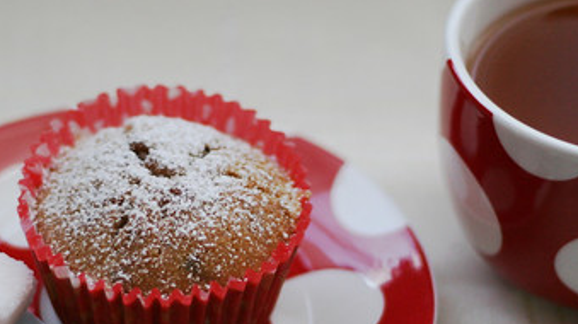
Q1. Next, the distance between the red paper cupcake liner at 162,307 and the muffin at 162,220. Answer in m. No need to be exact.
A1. 0.02

